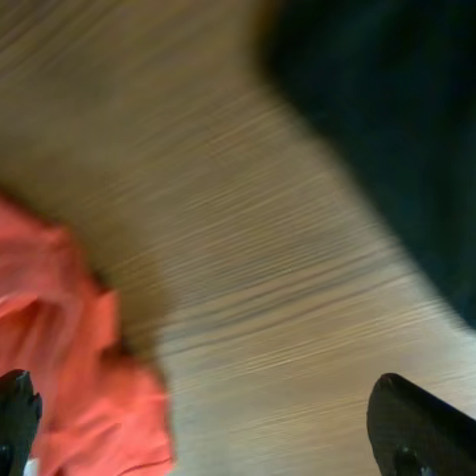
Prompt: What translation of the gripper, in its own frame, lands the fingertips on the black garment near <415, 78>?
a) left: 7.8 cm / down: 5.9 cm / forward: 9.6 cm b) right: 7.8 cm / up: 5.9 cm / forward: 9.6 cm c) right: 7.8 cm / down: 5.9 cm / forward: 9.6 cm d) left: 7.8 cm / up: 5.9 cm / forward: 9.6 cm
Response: b) right: 7.8 cm / up: 5.9 cm / forward: 9.6 cm

